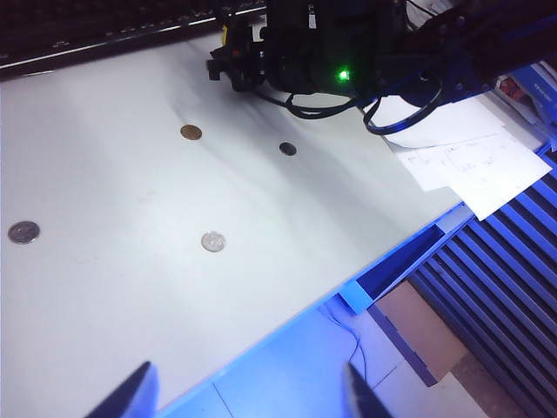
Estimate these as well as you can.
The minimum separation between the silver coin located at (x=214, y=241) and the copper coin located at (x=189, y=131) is 10.9 cm.
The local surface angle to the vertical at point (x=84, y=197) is 90 deg.
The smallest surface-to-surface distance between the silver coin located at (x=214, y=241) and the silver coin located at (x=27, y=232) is 11.2 cm.
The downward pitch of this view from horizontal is 48 deg.
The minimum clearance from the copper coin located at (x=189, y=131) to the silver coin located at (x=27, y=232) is 15.1 cm.
